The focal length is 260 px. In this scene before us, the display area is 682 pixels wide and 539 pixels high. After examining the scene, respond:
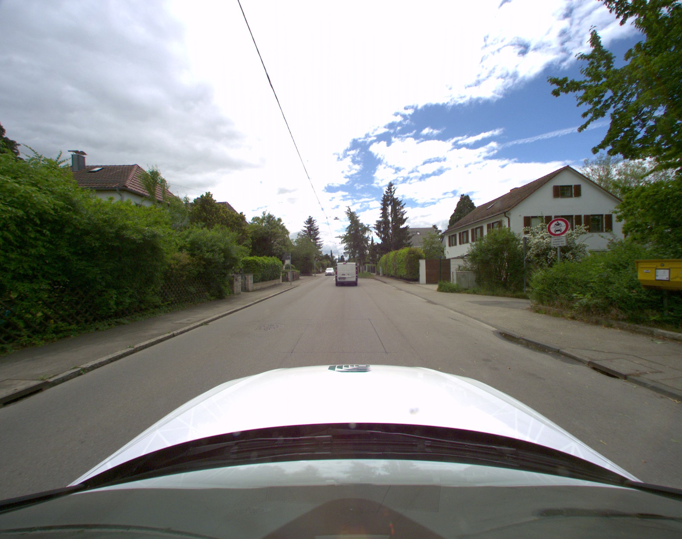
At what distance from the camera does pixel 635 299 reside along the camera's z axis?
5233 millimetres

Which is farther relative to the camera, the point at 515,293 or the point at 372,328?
the point at 515,293

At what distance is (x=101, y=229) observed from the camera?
6245mm

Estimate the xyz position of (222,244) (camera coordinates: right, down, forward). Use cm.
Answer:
(-580, -107, 1198)

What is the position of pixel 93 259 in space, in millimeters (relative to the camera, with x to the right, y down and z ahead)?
(-6287, -212, 6361)

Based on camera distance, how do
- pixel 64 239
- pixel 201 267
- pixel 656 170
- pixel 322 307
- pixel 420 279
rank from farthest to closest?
pixel 420 279 > pixel 201 267 > pixel 322 307 > pixel 64 239 > pixel 656 170

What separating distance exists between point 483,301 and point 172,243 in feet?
40.8

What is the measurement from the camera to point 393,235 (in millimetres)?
42785

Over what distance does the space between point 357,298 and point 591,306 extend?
866cm

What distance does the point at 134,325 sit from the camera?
695 centimetres

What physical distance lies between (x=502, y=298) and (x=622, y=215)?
6.04 m

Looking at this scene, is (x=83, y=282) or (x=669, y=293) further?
(x=83, y=282)

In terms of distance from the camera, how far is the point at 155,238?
7141 millimetres

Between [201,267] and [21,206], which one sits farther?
[201,267]

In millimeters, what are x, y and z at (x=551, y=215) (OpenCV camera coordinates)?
(16527, -4197, 20545)

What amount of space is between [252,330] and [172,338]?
1.84 meters

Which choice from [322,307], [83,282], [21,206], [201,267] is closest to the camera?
[21,206]

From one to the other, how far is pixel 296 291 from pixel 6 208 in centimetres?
1359

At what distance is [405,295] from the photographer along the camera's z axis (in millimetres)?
14190

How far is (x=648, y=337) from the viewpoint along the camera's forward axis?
4.71m

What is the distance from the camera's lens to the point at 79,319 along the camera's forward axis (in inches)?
244

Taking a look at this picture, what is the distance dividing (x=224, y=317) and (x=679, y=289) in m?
11.1

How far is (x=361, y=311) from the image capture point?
29.1ft
